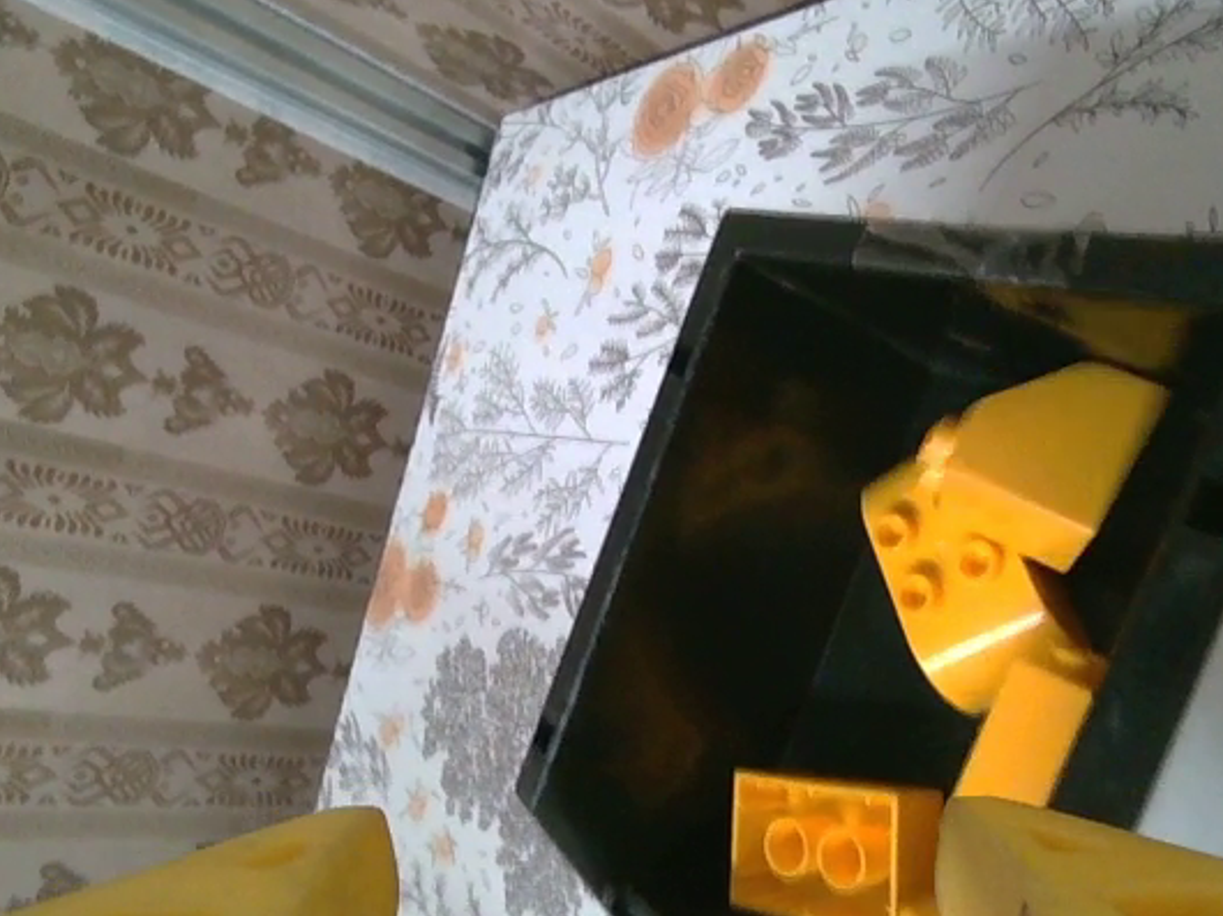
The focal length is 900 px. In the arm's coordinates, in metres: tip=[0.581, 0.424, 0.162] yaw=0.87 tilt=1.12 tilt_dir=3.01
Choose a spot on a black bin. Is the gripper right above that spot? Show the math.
Black bin: at (672, 547)
Where the gripper would land: (1174, 859)
Gap right in the image ~ -0.065 m
Gap up in the image ~ 0.068 m
Image right, in the arm's axes = (cos(yaw), sin(yaw)) = (cos(0.87), sin(0.87)) = (0.645, 0.764)
Image up, in the arm's axes = (-sin(yaw), cos(yaw)) = (-0.764, 0.645)
Move = gap right * image right + gap up * image up = -0.065 * (0.645, 0.764) + 0.068 * (-0.764, 0.645) = (-0.094, -0.006) m
Goal = tip + move = (0.581, 0.424) + (-0.094, -0.006) = (0.487, 0.418) m
Distance to move = sqrt((-0.094)**2 + (-0.006)**2) = 0.094 m
Lined up (within 0.02 m)? 0.094 >= 0.02, so no
